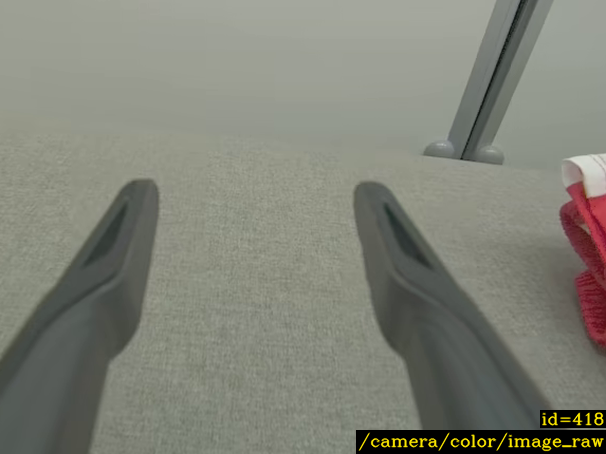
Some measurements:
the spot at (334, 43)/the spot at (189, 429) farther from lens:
The spot at (334, 43)
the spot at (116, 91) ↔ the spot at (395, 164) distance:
17 inches
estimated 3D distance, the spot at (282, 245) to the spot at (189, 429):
4 inches
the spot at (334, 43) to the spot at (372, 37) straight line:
2 inches
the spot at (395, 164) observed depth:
15 inches
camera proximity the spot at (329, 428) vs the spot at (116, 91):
The spot at (329, 428)
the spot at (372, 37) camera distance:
24 inches
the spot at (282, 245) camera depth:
11 inches
